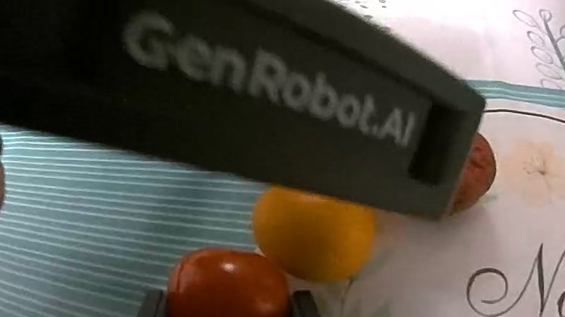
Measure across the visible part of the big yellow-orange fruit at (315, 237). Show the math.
Real size: about 3.6 cm
Edge pixels: (251, 224), (371, 250)
Apparent size = sqrt((371 - 251)^2 + (250 - 224)^2) = 123 px
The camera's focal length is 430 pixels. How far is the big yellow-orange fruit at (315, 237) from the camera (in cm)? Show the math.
Distance = focal length * real size / apparent size = 430 * 3.6 / 123 = 12.6 cm
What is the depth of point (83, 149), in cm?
19.9
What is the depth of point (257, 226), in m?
0.127
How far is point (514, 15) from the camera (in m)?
0.184
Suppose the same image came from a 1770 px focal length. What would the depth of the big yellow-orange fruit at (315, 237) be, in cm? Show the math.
Distance = focal length * real size / apparent size = 1770 * 3.6 / 123 = 51.8 cm
